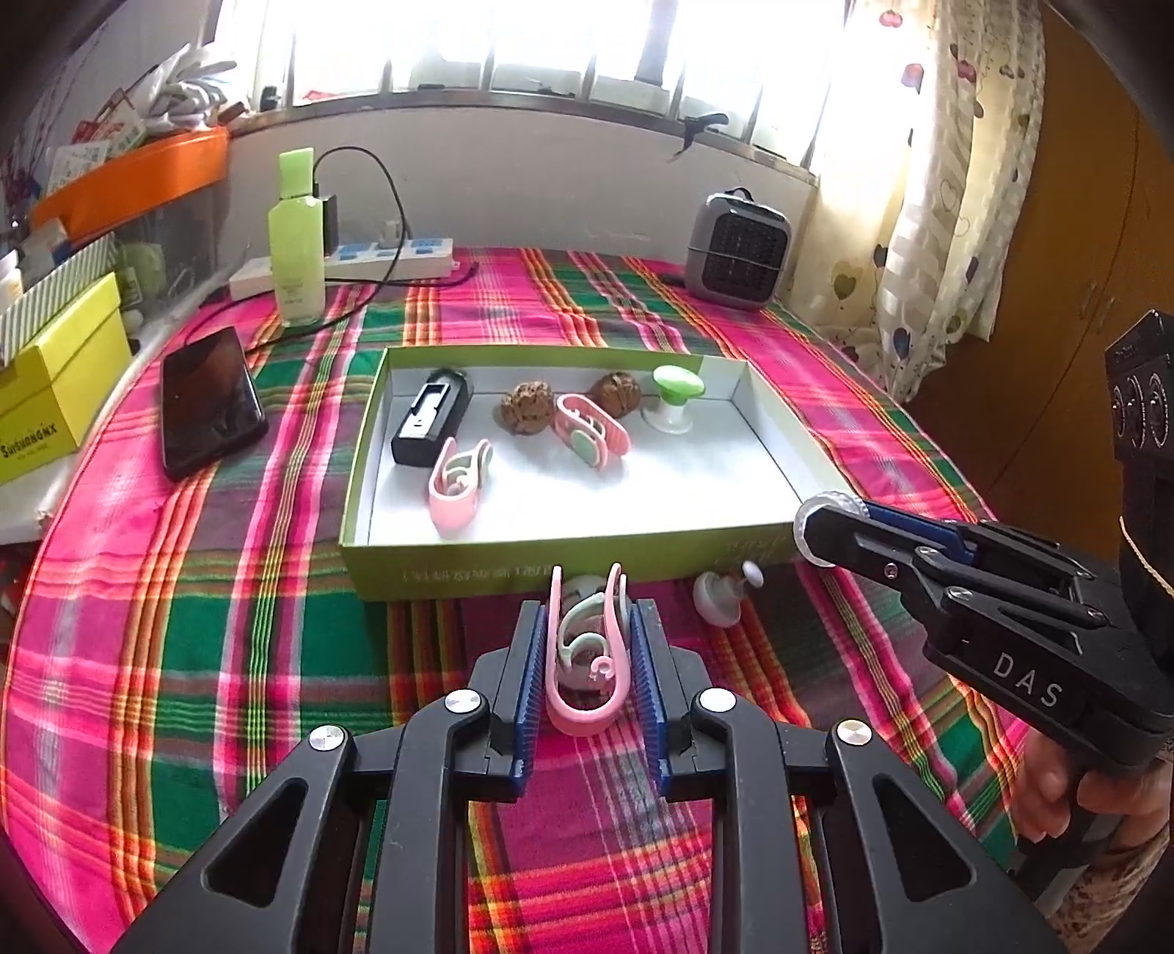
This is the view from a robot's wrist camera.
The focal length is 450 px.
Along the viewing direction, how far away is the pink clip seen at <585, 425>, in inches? 9.3 in
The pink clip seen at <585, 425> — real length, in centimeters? 4.6 cm
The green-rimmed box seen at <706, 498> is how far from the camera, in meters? 0.241 m
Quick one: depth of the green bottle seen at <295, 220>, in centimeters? 24.9 cm
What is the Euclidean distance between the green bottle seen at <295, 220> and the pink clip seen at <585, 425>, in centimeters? 29.0 cm
